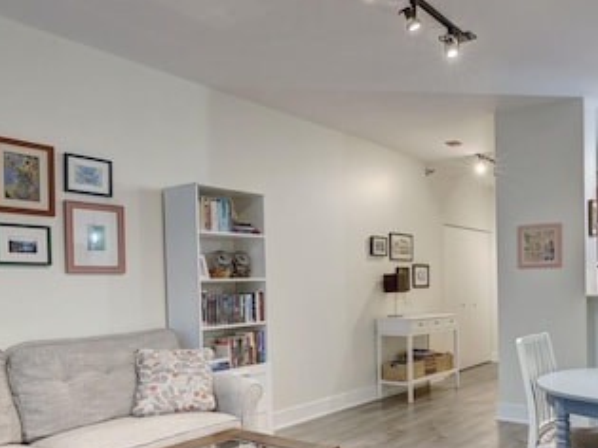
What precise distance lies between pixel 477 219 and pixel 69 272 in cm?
556

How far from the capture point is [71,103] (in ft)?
12.0

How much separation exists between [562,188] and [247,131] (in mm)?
2531

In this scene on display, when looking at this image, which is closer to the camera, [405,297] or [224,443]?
[224,443]

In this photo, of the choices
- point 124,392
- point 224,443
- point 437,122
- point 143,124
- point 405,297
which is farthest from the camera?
point 405,297

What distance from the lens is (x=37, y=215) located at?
3446 millimetres

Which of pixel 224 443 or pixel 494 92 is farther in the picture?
pixel 494 92

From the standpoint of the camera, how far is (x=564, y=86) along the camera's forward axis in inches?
156

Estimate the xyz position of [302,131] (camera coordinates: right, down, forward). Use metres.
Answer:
(0.06, -0.78, 5.03)

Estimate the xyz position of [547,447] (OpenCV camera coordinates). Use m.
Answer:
(1.15, 1.04, 2.43)

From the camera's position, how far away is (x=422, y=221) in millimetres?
6468

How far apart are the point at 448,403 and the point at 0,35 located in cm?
443

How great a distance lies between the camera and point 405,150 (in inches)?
237

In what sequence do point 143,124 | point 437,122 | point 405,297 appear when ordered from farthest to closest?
point 405,297 → point 437,122 → point 143,124

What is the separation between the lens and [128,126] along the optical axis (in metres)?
3.91

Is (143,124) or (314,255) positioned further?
(314,255)

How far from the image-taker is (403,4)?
2903 millimetres

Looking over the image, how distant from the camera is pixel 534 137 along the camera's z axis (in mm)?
4479

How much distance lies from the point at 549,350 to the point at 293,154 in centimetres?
278

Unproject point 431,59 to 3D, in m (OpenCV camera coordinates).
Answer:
(0.85, -1.02, 3.56)

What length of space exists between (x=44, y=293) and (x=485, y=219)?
19.6 feet

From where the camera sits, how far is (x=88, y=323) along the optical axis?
3573 mm

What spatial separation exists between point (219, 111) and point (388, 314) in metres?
2.72
